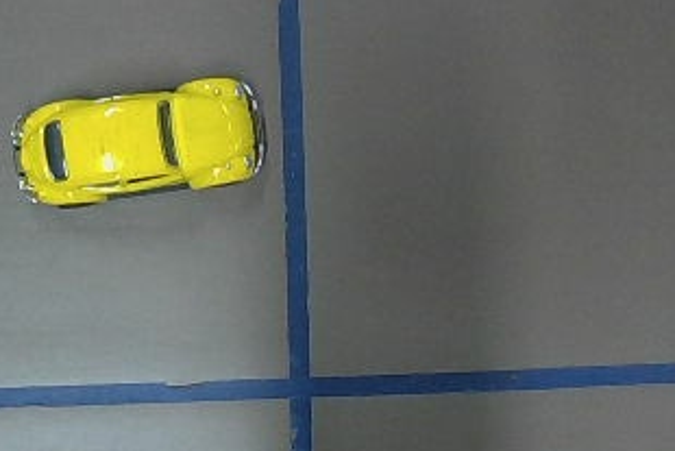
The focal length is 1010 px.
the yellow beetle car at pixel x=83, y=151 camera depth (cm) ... 44
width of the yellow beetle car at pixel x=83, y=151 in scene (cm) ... 4
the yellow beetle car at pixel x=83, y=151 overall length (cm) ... 11
